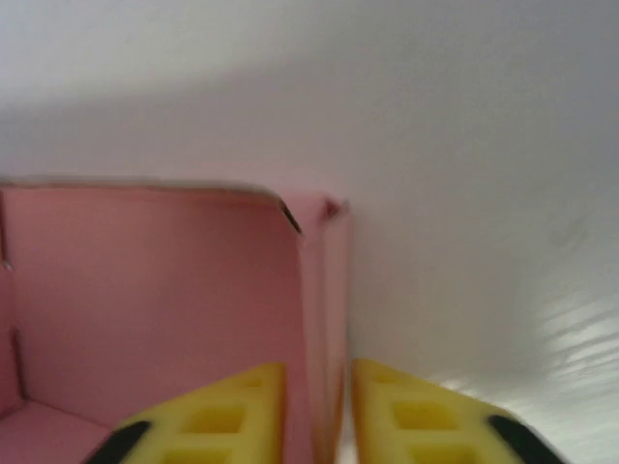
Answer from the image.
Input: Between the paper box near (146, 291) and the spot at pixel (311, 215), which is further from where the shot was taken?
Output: the paper box near (146, 291)
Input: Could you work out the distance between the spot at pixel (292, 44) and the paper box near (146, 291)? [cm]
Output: 9.3 cm
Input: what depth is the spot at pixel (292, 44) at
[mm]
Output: 99 mm
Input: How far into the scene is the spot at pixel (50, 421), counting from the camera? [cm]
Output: 15.4 cm
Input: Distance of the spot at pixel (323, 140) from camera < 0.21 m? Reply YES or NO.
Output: YES
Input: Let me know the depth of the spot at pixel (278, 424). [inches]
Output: 2.7 in
